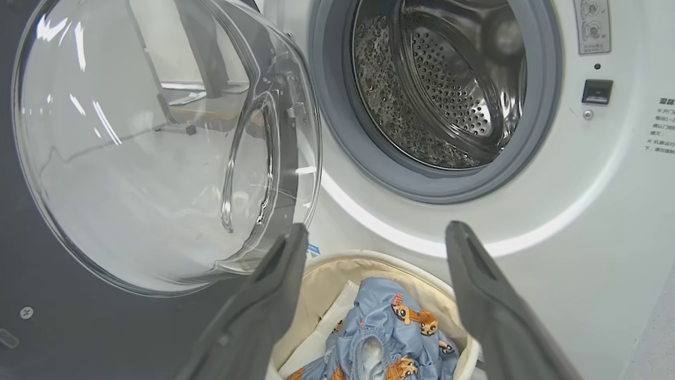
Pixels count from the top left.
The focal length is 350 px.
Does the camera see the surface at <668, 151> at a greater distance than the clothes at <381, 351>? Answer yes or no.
no

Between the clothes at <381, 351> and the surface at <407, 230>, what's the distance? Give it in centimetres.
19.1 cm

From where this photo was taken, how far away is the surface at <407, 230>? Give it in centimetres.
56.0 cm

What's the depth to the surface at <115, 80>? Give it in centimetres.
26.5 cm

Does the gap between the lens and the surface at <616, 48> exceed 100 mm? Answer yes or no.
yes

